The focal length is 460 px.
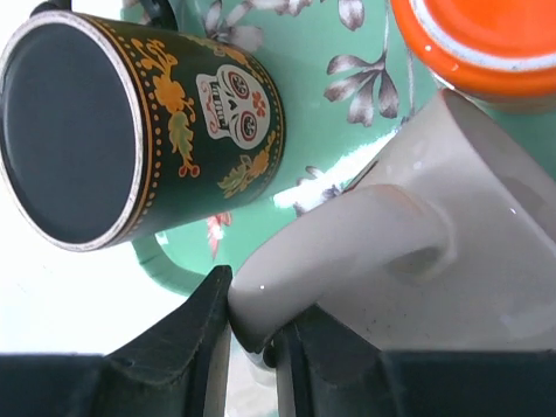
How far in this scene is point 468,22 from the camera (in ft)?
0.45

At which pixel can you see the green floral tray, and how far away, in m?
[328,70], 0.247 m

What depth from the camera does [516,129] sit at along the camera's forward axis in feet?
0.69

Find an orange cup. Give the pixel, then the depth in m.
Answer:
(521, 6), 0.130 m

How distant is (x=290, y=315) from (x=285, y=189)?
17.4 cm

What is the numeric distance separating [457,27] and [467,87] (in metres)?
0.02

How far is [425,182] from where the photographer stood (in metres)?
0.12

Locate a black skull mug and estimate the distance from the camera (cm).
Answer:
(141,129), 17.0 cm

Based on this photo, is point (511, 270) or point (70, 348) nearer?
point (511, 270)

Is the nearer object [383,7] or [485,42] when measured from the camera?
[485,42]

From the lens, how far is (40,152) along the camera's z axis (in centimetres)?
20.4

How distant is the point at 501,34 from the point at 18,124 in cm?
19.8

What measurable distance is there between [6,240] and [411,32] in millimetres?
425

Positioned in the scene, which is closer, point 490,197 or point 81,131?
point 490,197

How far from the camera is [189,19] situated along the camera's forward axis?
285mm

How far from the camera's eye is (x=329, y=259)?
0.327 feet

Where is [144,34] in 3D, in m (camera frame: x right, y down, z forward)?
(-0.056, -0.073, 0.192)

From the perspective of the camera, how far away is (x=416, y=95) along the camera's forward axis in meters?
0.23

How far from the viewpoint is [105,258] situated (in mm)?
365

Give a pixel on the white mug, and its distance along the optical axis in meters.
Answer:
[474,280], 0.110 meters

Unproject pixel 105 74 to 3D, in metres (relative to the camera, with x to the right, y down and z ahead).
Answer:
(-0.066, -0.051, 0.174)
